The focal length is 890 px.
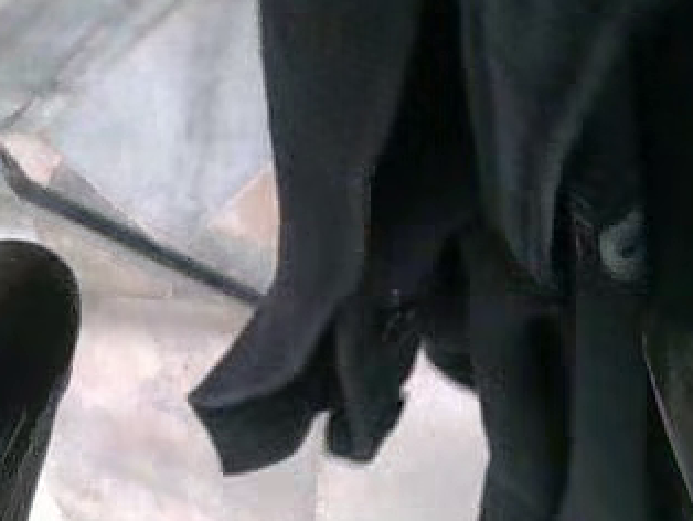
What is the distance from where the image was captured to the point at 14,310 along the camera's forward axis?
0.278 feet

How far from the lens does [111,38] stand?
104.0cm

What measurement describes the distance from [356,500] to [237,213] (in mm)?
313

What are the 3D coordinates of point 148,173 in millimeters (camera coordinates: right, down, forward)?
(-208, -92, 935)

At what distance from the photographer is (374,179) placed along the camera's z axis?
0.113 meters

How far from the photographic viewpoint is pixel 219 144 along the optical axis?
3.075 ft

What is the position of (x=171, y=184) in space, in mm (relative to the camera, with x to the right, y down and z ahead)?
(-182, -79, 924)

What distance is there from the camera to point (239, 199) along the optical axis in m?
0.902

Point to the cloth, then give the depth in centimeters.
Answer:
(559,62), 7.9 centimeters

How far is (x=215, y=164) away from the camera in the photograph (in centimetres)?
92.6

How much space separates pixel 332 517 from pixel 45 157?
51.4cm

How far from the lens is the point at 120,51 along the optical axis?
1.027 m

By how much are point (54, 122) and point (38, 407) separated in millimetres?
968

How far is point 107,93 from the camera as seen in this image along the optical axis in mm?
999
